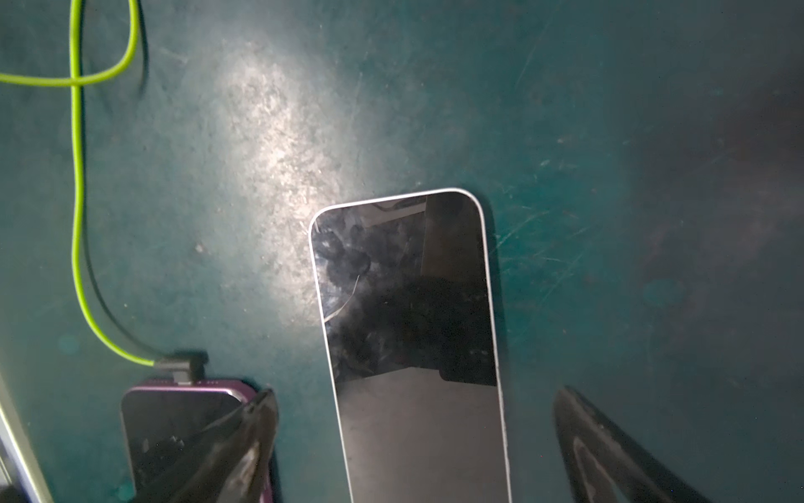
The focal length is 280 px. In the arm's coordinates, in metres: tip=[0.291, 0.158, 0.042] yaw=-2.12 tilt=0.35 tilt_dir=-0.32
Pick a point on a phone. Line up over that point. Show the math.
Phone: pixel (400, 252)
Going straight down, the gripper lands at: (417, 354)
Offset right in the picture ≈ -0.007 m
Offset up in the picture ≈ 0.045 m
Picture right, in the arm's axes = (cos(yaw), sin(yaw)) = (cos(-2.12), sin(-2.12)) = (-0.522, -0.853)
Picture up, in the arm's axes = (-sin(yaw), cos(yaw)) = (0.853, -0.522)
Move = offset right × picture right + offset up × picture up = -0.007 × (-0.522, -0.853) + 0.045 × (0.853, -0.522) = (0.042, -0.018) m
Goal = tip + move = (0.291, 0.158) + (0.042, -0.018) = (0.333, 0.140) m
Distance to move = √(0.042² + (-0.018)²) = 0.046 m
Lined up already (within 0.02 m)? 0.046 ≥ 0.02, so no
